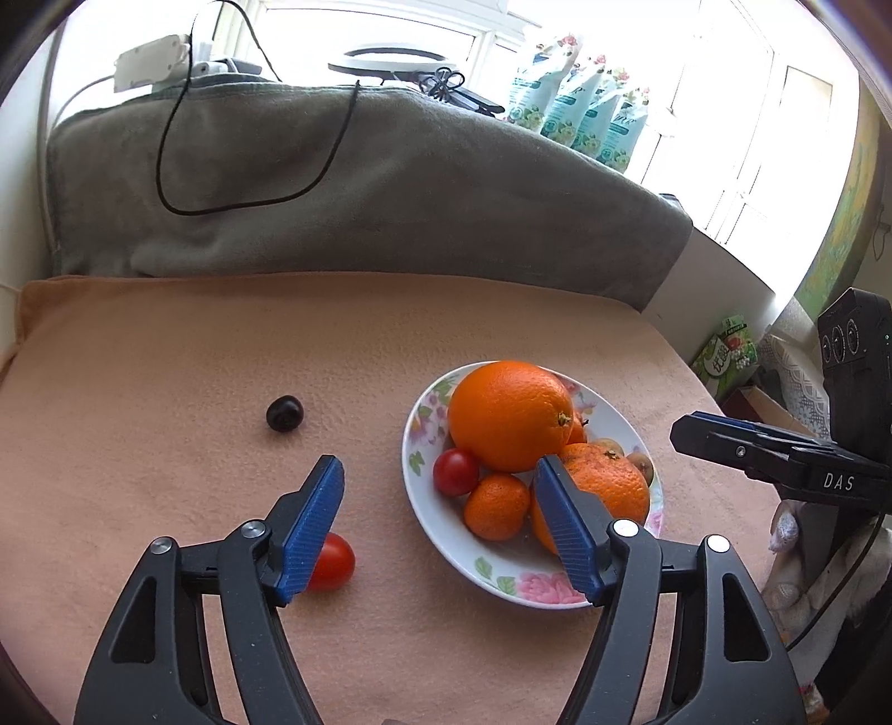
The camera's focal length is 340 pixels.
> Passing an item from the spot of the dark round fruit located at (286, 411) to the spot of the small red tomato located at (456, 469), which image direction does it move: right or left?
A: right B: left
A
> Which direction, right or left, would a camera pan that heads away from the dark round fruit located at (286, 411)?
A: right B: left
A
